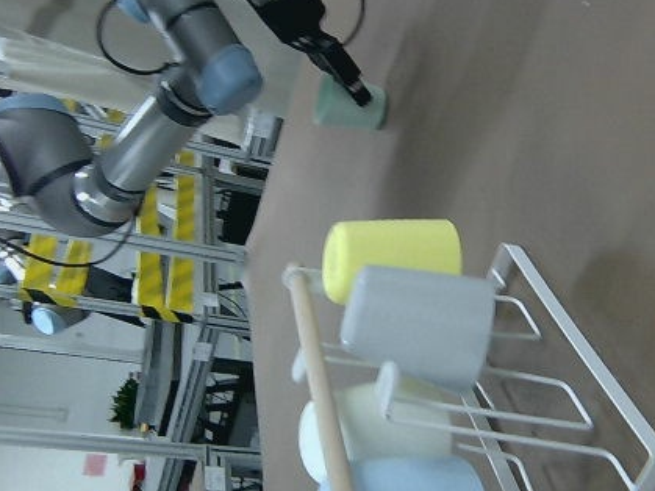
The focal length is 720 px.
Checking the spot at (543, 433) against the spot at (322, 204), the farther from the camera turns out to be the spot at (322, 204).
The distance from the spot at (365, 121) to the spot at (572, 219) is 505 millimetres.
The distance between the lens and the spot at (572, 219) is 510 millimetres.
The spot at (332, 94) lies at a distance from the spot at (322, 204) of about 288 millimetres.
